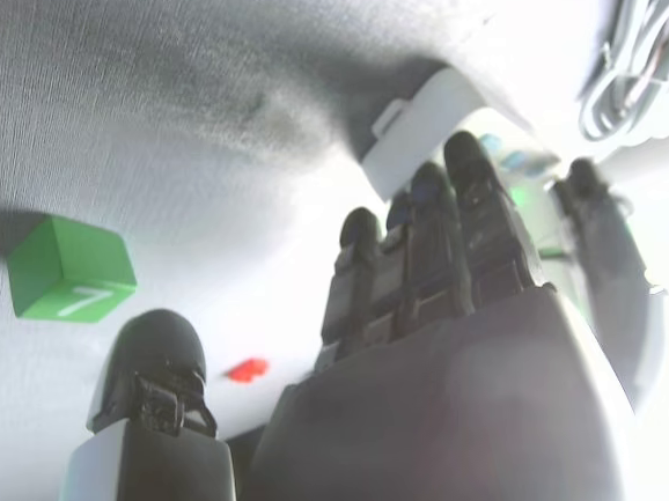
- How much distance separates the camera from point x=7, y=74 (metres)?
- 0.104 metres
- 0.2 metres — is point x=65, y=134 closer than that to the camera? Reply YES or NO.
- YES
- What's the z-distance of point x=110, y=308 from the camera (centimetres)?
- 15.5 centimetres
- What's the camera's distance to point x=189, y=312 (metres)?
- 0.242 metres
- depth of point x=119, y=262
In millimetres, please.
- 155 millimetres
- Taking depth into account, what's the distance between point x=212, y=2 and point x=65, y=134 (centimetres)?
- 6.1 centimetres
